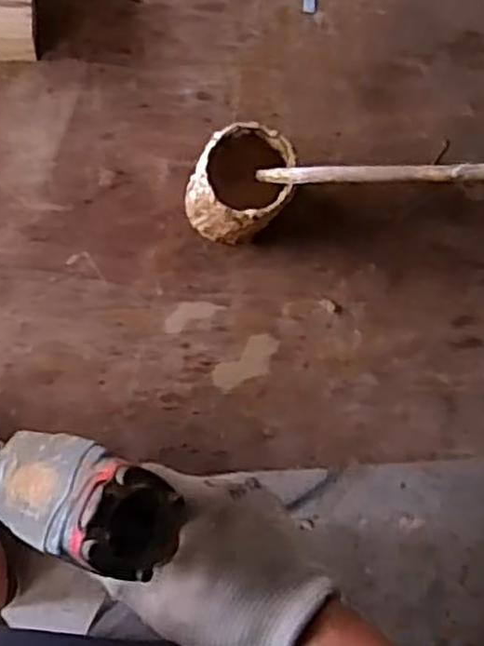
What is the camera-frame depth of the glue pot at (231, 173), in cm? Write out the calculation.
Opposite edges: (238, 121), (238, 243)
True size across the view: about 8.7 cm
Apparent size = 243 - 121 = 122 px
Focal length: about 740 px
Distance = focal length * true size / apparent size = 740 * 8.7 / 122 = 52.8 cm
